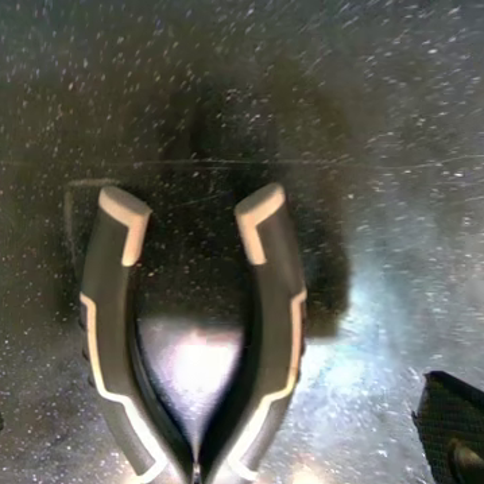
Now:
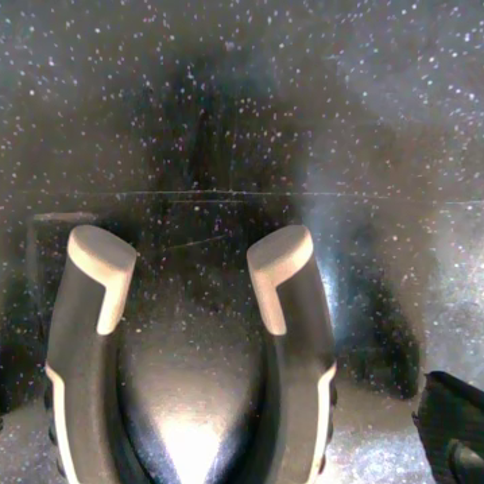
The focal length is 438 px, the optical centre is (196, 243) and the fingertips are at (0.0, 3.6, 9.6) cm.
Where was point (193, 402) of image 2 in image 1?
[195, 333]
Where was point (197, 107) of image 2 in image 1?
[195, 95]
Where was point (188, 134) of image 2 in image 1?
[188, 116]
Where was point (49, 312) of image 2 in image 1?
[81, 257]
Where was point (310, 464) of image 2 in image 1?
[288, 370]
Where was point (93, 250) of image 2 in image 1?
[119, 200]
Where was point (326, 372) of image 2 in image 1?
[298, 295]
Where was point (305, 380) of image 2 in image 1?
[281, 300]
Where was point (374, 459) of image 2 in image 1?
[343, 383]
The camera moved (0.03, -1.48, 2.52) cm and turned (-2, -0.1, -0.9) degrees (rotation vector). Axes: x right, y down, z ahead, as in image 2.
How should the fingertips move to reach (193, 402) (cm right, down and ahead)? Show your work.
Match in image 1: (195, 333)
Lens distortion: small
Corrected for the turn = (195, 333) rotated by (2, 0.1, 0.9) degrees = (194, 317)
Disparity in y = 317 - 402 = -85 px
Pixels from centre = 317 - 243 = 74 px
Depth = (focal length * move down - pixels from centre * move ahead) / disparity = (438 * (-1.48) - 74 * 2.52) / (-85) = (-648.24 - 186.48) / (-85) = -834.72 / (-85) = 9.8 cm
Right of the camera = (x - centre x) * depth / focal length = (193 - 196) * 9.8 / 438 = -0.1 cm
Down from the camera = (y - centre y) * depth / focal length = (402 - 243) * 9.8 / 438 = 3.6 cm
From the fingertips = (right, down, depth) - fingertips = (-0.1, 3.6, 9.8) - (0.0, 3.6, 9.6) = (-0.1, 0.0, 0.2) cm
Would the fingertips close on that exact spot? yes
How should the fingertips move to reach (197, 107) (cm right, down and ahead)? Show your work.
Match in image 1: (195, 95)
Lens distortion: small
Corrected for the turn = (195, 95) rotated by (2, 0.1, 0.9) degrees = (198, 78)
Disparity in y = 78 - 107 = -29 px
Pixels from centre = 78 - 243 = -165 px
Depth = (focal length * move down - pixels from centre * move ahead) / disparity = (438 * (-1.48) - (-165) * 2.52) / (-29) = (-648.24 - (-415.8)) / (-29) = -232.44 / (-29) = 8.0 cm
Right of the camera = (x - centre x) * depth / focal length = (197 - 196) * 8.0 / 438 = 0.0 cm
Down from the camera = (y - centre y) * depth / focal length = (107 - 243) * 8.0 / 438 = -2.5 cm
From the fingertips = (right, down, depth) - fingertips = (0.0, -2.5, 8.0) - (0.0, 3.6, 9.6) = (0.0, -6.1, -1.6) cm
Would the fingertips close on that exact spot? no
